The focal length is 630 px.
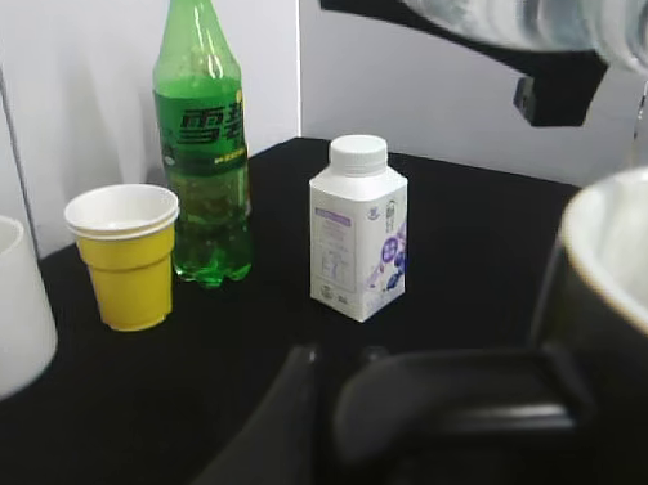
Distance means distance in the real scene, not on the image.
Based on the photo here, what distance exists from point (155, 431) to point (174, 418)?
1.3cm

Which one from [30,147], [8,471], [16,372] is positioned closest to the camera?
[8,471]

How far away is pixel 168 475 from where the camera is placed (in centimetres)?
32.7

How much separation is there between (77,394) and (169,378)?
0.053m

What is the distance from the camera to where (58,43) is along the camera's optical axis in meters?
0.506

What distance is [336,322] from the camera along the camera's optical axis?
45.1cm

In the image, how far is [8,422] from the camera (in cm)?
36.2

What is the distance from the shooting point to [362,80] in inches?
31.19

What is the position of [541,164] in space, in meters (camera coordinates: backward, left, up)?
(-0.718, -0.246, 0.089)

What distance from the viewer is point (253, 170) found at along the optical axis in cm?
73.4

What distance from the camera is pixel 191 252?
0.494m

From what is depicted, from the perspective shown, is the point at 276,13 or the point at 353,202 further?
the point at 276,13

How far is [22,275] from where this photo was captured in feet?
1.246

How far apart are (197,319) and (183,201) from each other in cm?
8.9

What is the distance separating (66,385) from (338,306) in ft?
0.611

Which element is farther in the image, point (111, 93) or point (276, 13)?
point (276, 13)

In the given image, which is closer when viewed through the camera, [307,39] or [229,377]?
[229,377]

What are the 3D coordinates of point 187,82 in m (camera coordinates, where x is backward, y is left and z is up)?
(-0.431, 0.093, 0.109)

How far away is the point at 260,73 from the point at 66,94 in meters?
0.279

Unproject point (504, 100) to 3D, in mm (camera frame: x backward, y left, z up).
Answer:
(-711, -203, 160)

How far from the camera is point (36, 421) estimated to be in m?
0.362

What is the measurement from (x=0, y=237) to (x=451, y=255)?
343 mm

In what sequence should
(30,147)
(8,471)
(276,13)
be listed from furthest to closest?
(276,13) → (30,147) → (8,471)
